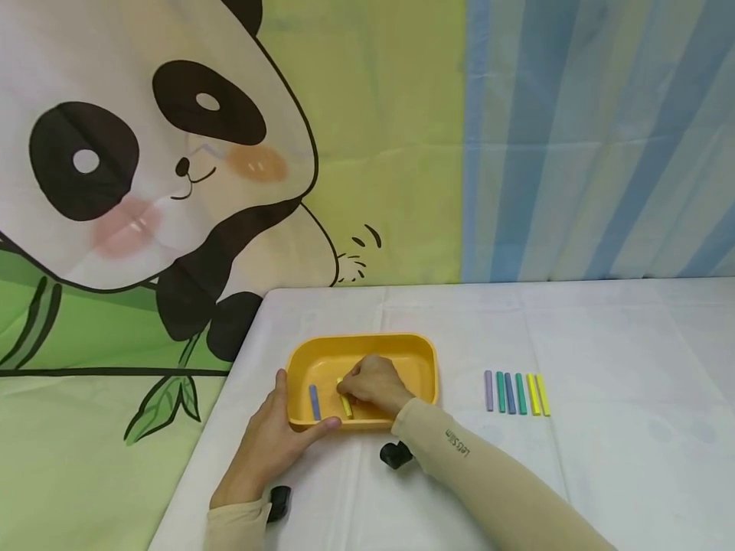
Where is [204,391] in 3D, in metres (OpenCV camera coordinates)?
(-0.274, 0.219, 0.644)

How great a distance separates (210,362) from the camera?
2.157ft

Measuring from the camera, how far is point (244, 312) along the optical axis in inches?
29.74

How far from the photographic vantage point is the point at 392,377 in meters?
0.53

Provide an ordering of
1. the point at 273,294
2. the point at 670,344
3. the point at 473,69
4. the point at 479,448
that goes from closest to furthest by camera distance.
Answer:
the point at 479,448 → the point at 473,69 → the point at 670,344 → the point at 273,294

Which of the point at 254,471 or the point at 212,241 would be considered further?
the point at 212,241

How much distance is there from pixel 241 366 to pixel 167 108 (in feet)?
1.56

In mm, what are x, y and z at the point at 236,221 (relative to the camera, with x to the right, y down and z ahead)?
(-225, -105, 655)

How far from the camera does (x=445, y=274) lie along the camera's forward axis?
29.12 inches

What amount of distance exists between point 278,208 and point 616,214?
0.58 metres

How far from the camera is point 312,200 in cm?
61.6

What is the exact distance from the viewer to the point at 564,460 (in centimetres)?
47.3

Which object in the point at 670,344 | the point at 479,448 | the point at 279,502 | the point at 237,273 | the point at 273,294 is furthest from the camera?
the point at 273,294

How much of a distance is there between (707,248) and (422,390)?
1.990ft

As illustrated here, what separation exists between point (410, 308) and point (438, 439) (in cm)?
35.3

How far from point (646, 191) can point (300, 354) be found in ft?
2.11

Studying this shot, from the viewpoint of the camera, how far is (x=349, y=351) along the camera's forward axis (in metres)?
0.63

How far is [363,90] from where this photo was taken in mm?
457

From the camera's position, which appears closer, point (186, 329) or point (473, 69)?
point (473, 69)

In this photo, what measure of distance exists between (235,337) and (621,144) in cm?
73.8

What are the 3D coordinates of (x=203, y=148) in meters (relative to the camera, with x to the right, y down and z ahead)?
(-0.250, -0.218, 0.586)

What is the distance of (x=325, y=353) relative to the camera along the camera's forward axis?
25.02 inches

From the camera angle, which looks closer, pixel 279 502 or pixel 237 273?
pixel 279 502
